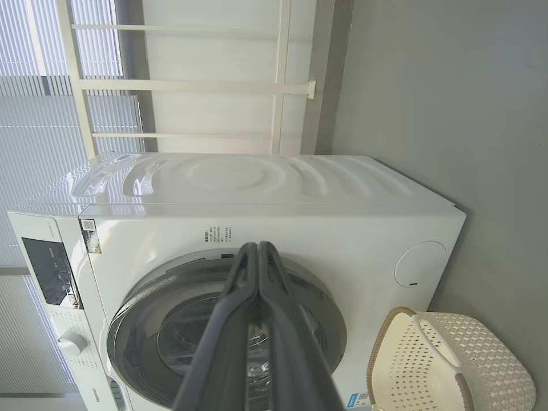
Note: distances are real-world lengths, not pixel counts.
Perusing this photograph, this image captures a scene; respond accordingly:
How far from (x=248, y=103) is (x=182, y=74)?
10.89 inches

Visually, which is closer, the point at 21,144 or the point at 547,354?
the point at 547,354

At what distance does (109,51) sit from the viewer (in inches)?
38.12

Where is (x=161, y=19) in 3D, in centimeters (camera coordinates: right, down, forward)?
(-41.1, -68.2, 97.3)

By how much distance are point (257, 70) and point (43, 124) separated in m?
0.925

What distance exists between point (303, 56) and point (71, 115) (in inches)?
39.06

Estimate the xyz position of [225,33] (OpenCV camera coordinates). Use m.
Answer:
(-0.182, -0.643, 1.022)

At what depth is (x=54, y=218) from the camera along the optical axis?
0.379 m

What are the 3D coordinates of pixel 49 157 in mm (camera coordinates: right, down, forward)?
(-989, -213, 1131)

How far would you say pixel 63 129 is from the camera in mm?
1094

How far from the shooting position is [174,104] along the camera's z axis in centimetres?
109.0

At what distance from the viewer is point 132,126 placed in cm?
107.9

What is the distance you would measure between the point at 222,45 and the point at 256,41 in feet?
0.432

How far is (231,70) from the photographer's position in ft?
3.524

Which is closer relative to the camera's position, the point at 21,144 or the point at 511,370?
the point at 511,370

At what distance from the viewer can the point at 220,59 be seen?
1.051 m

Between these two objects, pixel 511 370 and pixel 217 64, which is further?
pixel 217 64

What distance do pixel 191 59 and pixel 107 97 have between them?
362mm

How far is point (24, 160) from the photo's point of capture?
1124 mm

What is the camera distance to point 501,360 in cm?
38.6

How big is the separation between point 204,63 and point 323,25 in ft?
1.538
